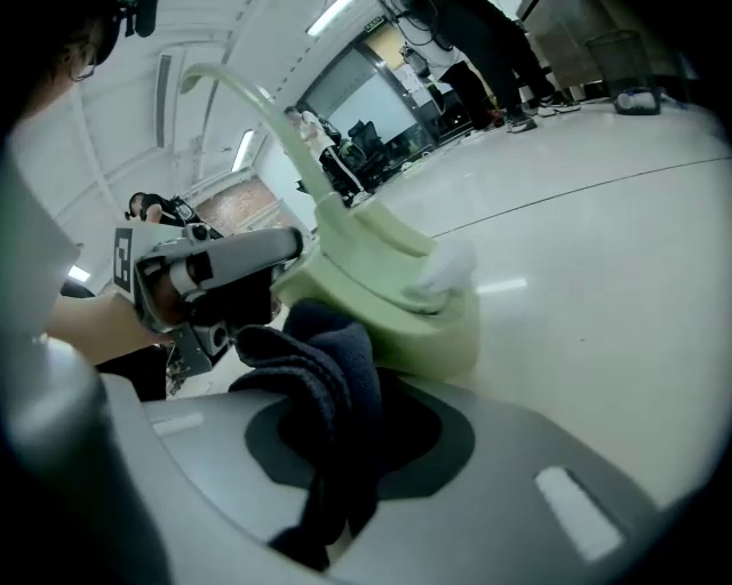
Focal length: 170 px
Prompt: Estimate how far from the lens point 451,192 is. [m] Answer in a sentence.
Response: The range from the camera to point 451,192 is 0.36 m.

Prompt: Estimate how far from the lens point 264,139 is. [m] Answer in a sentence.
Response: The range from the camera to point 264,139 is 3.10 m.

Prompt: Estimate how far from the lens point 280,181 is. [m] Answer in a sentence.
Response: The range from the camera to point 280,181 is 3.86 m.

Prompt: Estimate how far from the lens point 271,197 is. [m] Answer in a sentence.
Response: The range from the camera to point 271,197 is 4.17 m.

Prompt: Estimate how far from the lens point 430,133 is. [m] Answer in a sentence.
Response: The range from the camera to point 430,133 is 2.33 m.

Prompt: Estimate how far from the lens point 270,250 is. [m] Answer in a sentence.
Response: The range from the camera to point 270,250 is 0.12 m.

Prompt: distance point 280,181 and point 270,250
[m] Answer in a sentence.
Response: A straight line from point 280,181 to point 270,250 would be 5.13 m long.

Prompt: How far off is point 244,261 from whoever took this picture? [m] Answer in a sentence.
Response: In this image, the depth of point 244,261 is roughly 0.11 m.

